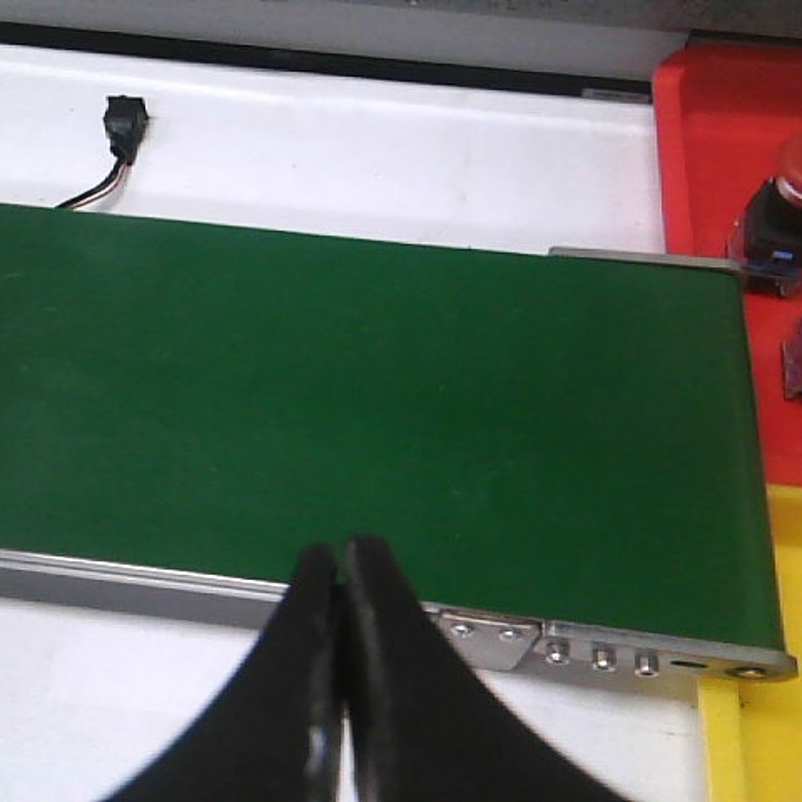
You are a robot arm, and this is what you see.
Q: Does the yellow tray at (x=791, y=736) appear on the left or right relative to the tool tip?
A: Right
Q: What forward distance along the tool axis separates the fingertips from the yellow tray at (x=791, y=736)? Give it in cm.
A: About 14.0 cm
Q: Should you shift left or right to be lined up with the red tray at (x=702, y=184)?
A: Right
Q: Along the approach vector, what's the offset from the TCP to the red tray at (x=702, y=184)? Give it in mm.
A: About 346 mm
